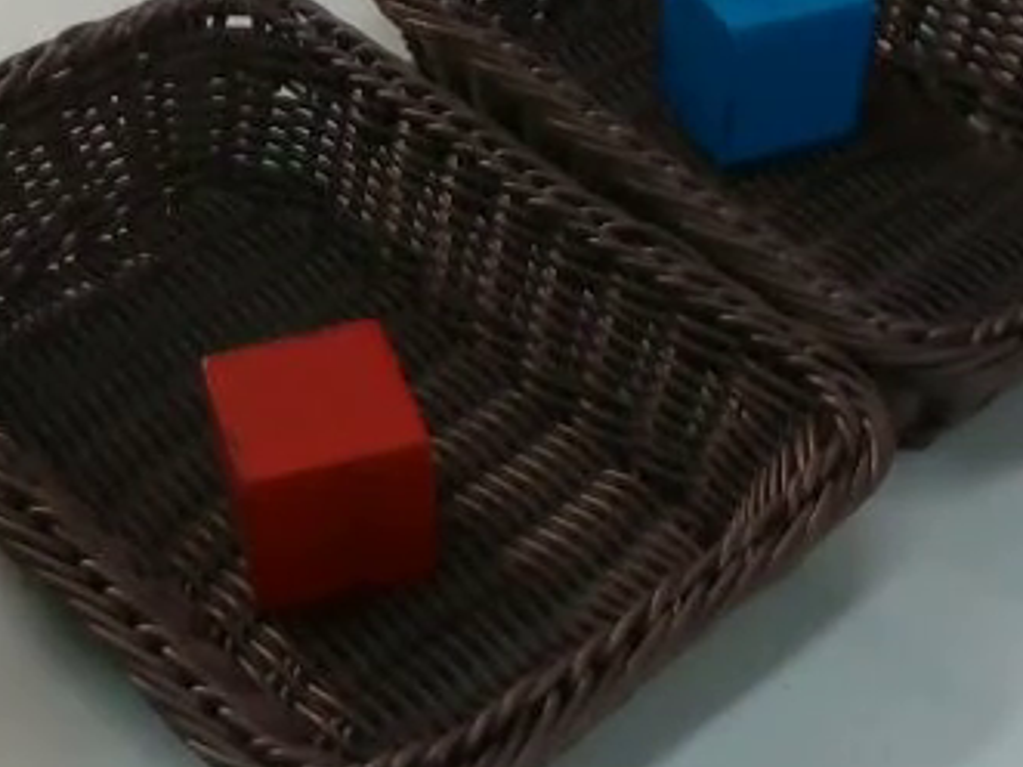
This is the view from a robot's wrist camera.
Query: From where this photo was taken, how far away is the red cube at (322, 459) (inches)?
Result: 18.1 in.
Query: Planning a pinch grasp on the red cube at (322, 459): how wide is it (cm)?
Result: 5.1 cm.
